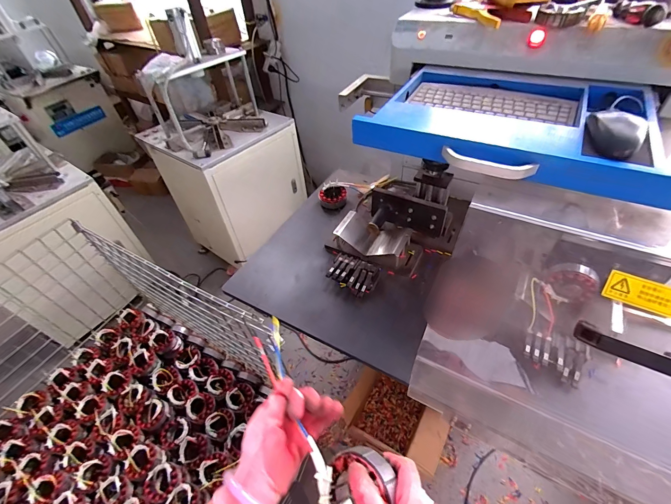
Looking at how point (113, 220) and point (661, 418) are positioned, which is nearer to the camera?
point (661, 418)

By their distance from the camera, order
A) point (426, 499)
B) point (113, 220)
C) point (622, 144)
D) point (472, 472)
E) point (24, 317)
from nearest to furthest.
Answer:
point (426, 499), point (622, 144), point (24, 317), point (472, 472), point (113, 220)

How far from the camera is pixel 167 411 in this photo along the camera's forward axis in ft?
3.247

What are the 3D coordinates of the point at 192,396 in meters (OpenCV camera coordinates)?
(-0.457, 0.463, 1.024)

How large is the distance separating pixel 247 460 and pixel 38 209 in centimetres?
146.3

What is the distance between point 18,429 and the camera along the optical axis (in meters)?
0.983

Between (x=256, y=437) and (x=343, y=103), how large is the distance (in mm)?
746

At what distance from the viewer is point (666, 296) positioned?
15.21 inches

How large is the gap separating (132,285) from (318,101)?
1.371 m

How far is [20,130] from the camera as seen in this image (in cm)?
128.6

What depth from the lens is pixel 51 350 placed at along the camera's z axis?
1077 millimetres

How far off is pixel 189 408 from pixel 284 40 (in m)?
1.808

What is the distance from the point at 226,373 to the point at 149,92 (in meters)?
1.176

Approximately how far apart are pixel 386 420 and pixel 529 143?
1125mm

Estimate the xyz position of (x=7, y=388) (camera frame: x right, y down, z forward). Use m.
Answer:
(-1.021, 0.425, 0.994)

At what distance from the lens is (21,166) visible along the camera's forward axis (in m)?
1.378

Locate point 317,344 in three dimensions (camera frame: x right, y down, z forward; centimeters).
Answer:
(-8.5, 43.3, 149.5)

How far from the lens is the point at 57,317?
105.7 centimetres

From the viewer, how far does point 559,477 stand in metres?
1.005

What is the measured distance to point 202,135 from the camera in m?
1.432

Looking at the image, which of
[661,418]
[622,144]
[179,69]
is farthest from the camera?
[179,69]

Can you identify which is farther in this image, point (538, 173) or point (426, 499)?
point (538, 173)

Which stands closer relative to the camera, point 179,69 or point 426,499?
point 426,499
